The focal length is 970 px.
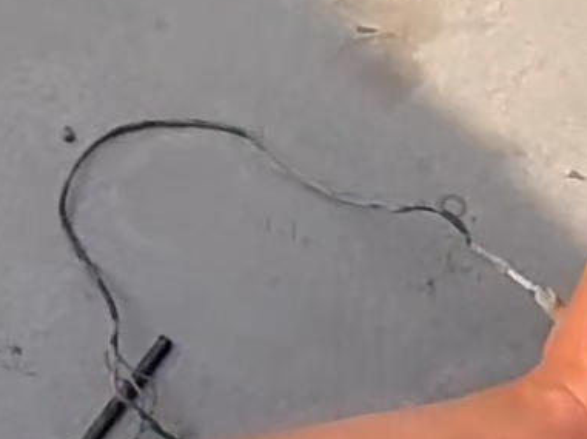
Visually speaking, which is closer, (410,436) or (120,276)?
(410,436)

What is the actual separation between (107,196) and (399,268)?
25.7 cm

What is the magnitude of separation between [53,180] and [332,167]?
0.240 metres

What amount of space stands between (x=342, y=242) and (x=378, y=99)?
141 millimetres

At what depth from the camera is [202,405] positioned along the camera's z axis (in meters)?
0.764

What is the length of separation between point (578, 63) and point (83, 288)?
1.578ft

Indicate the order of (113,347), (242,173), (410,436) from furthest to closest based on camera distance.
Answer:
(242,173)
(113,347)
(410,436)

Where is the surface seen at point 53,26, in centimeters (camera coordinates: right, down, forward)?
(-21.9, -17.6, 92.4)

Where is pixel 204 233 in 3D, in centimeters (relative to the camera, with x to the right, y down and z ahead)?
(-7.5, 1.2, 82.9)

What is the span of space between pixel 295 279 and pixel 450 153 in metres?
0.180

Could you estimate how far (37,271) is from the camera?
0.825 m

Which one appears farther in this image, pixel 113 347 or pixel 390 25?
pixel 390 25

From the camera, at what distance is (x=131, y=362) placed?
773 millimetres

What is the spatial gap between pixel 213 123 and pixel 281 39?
10.0 centimetres

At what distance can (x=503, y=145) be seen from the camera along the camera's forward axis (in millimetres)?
850

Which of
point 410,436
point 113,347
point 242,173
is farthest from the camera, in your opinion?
point 242,173

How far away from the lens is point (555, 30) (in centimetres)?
89.6

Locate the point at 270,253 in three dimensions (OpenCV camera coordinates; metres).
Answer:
(-0.019, 0.029, 0.823)

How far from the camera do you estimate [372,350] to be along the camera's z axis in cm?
78.2

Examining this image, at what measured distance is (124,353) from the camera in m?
0.774

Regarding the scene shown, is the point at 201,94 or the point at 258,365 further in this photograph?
the point at 201,94

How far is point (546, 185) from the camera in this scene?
2.725 feet

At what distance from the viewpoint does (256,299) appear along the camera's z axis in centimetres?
81.0
